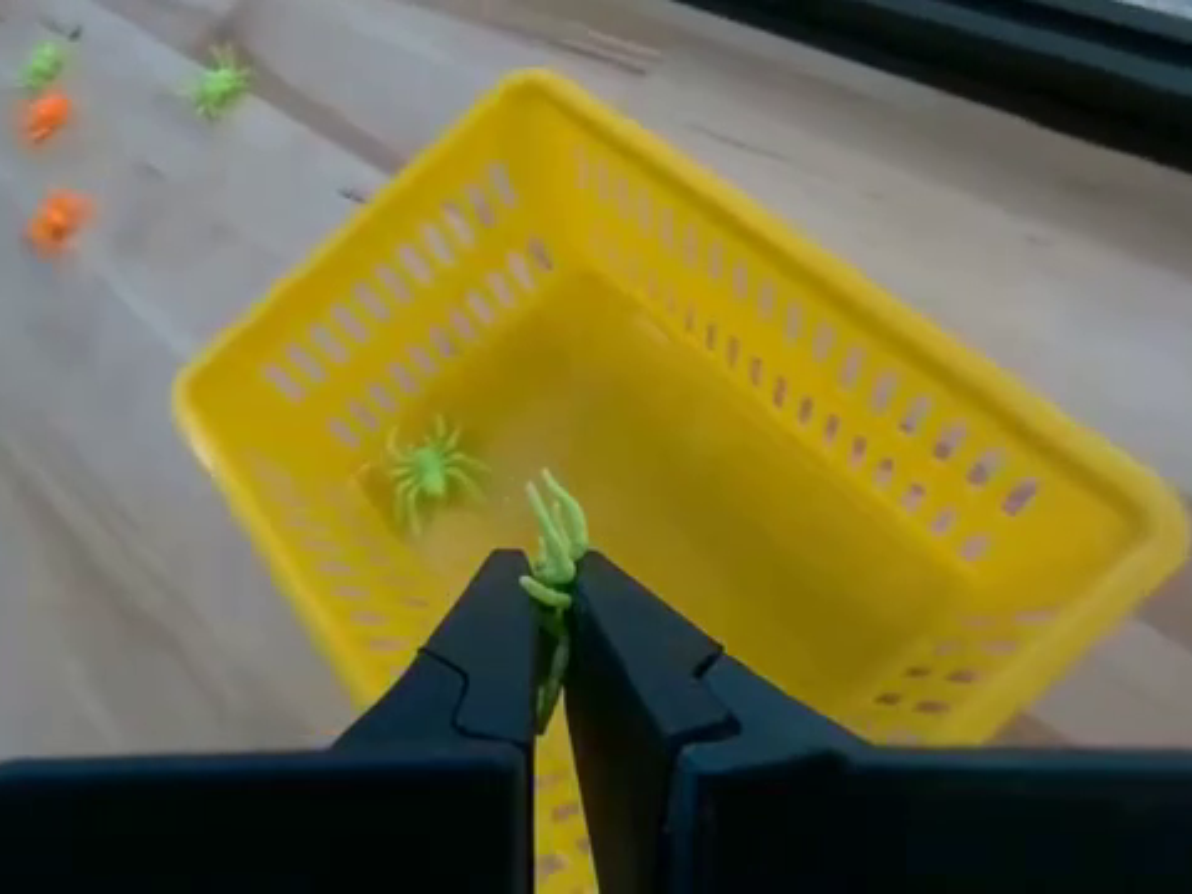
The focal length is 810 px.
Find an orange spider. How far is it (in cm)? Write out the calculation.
Position in the image: (58, 222)
Edge pixels: (35, 247), (79, 193)
Span in the image = sqrt((79 - 35)^2 + (247 - 193)^2) = 70 px
Physical span ≈ 2.7 cm
Distance = focal length * physical span / span in the image = 810 * 2.7 / 70 = 31.2 cm
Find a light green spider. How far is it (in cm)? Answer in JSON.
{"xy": [217, 90], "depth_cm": 30.6}
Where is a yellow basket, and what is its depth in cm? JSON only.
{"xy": [902, 535], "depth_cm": 16.6}
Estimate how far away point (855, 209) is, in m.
0.203
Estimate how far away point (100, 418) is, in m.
0.263
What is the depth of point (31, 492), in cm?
26.1
